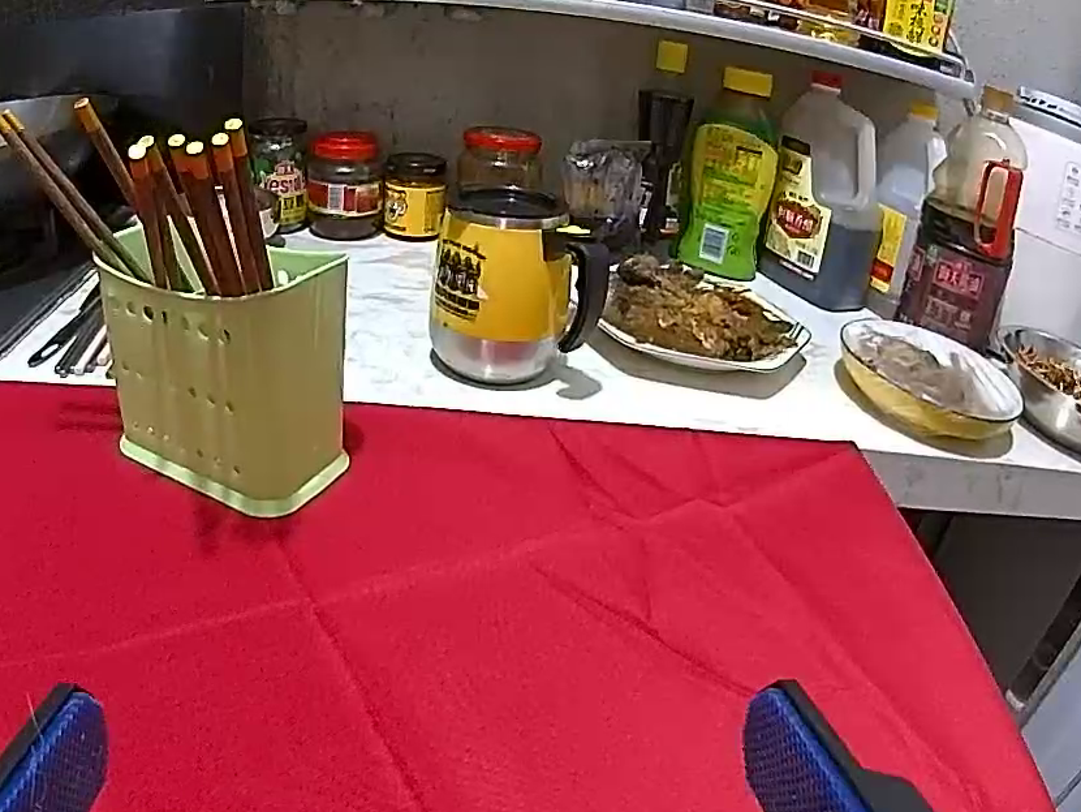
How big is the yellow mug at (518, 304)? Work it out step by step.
Actual size ≈ 14.2 cm
Edges: (511, 384), (530, 192)
Size in the image = √((530 − 511)² + (384 − 192)²) = 193 px
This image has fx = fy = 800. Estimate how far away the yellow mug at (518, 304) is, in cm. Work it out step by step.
Distance = focal length × actual size / size in the image = 800 × 14.2 / 193 = 58.9 cm
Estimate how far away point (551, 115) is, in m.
0.840
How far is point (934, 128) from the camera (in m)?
0.714
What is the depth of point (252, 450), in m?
0.430
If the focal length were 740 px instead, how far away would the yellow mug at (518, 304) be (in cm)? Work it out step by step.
Distance = focal length × actual size / size in the image = 740 × 14.2 / 193 = 54.4 cm
